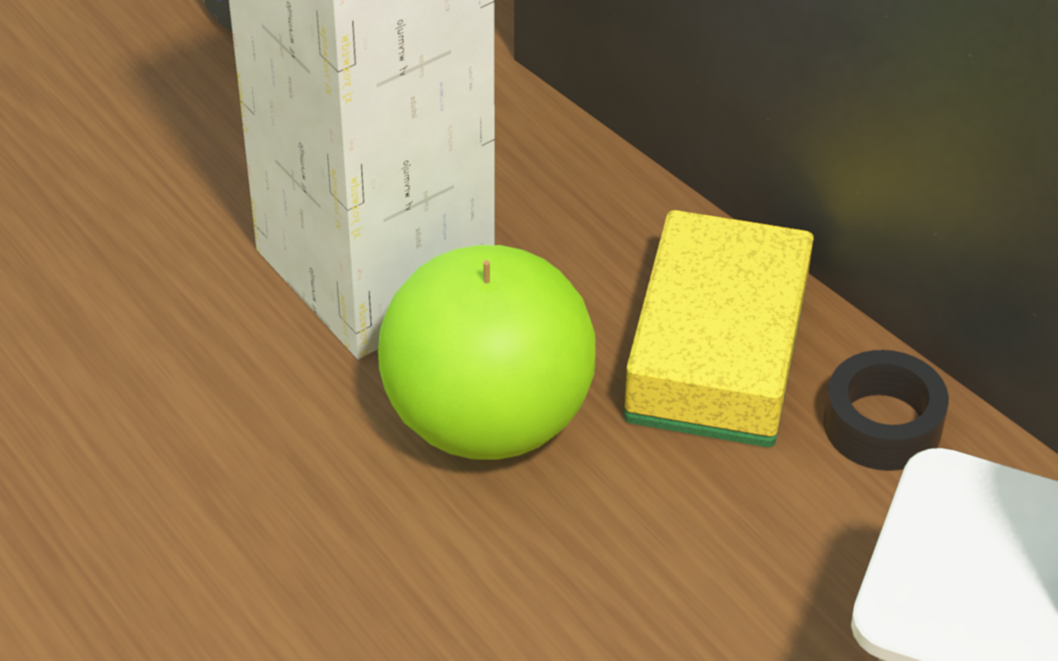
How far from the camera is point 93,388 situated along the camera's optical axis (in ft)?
3.019

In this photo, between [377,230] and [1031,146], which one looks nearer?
[1031,146]

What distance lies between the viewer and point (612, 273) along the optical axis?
96.8cm

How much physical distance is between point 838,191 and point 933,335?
70mm

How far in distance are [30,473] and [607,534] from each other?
0.226 m

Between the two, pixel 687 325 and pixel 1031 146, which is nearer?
pixel 1031 146

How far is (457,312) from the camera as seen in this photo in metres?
0.847

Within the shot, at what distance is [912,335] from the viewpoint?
0.934 metres

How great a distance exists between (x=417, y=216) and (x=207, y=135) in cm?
16.8

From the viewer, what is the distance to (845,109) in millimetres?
895

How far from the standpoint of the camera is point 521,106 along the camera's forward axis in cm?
104.0

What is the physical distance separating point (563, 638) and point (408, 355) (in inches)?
4.71

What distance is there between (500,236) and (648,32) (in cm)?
10.8

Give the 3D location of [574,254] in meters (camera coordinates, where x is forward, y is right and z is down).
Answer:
(0.975, 0.019, -0.033)

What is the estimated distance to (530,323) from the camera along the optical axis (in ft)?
2.782

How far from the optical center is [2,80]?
1049 millimetres

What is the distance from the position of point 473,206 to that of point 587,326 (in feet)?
0.264

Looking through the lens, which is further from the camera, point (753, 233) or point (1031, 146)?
point (753, 233)

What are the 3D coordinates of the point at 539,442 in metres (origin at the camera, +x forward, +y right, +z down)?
(0.871, 0.004, 0.043)

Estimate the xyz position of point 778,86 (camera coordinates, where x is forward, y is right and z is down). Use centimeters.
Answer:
(92.0, 10.1, -9.9)

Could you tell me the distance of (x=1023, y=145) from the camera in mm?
827
